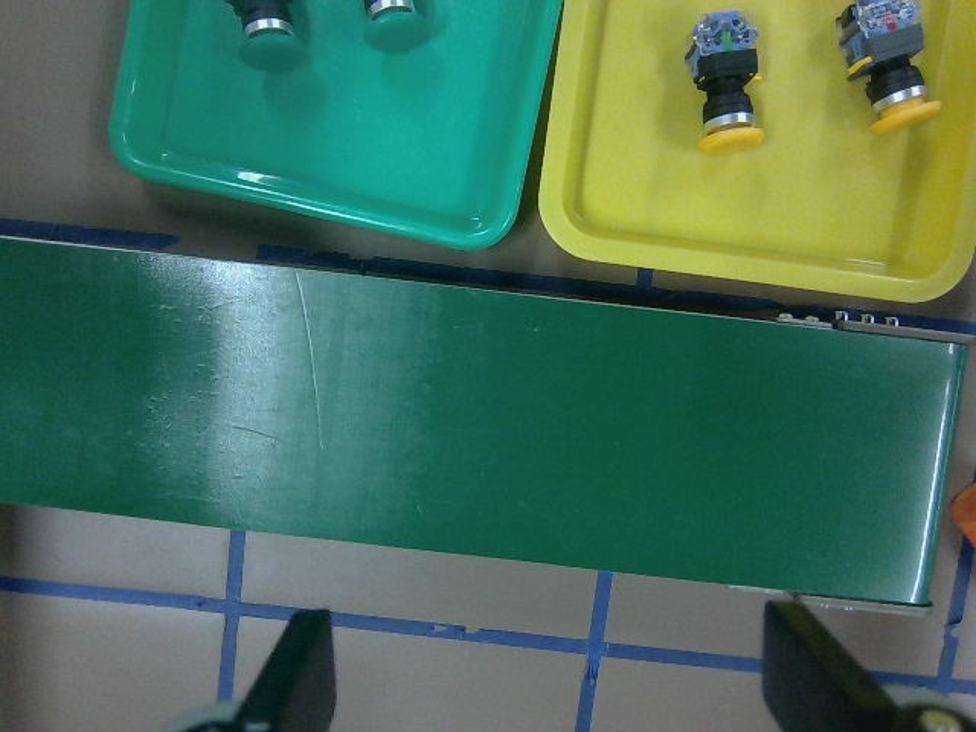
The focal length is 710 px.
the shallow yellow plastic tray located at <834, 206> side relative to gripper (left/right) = right
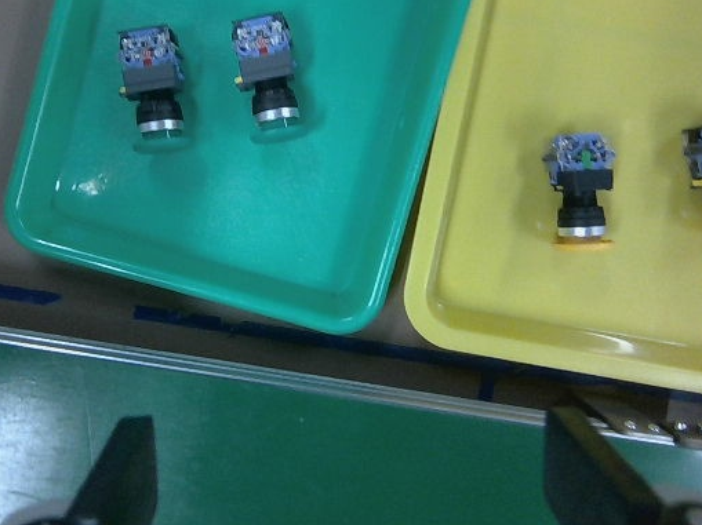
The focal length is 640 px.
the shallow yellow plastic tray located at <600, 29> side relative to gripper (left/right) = right
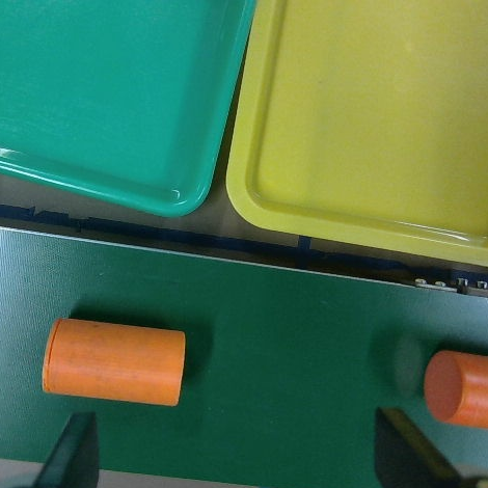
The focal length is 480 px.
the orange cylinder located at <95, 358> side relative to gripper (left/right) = left
